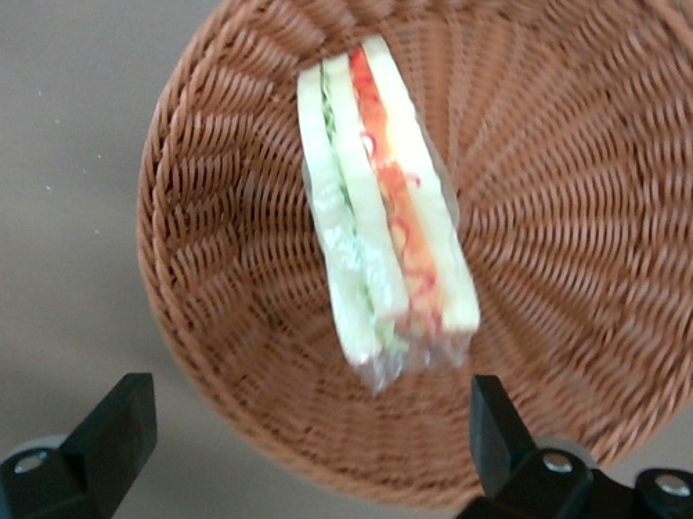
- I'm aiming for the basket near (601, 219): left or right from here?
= right
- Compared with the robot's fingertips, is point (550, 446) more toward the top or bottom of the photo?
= bottom
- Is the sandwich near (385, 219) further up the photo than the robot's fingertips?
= yes
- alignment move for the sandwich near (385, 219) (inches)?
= right 0.9, up 1.7
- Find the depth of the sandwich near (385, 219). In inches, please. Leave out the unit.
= 7.8
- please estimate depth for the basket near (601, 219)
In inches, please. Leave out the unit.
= 11.3
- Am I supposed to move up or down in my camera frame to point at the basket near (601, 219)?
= up
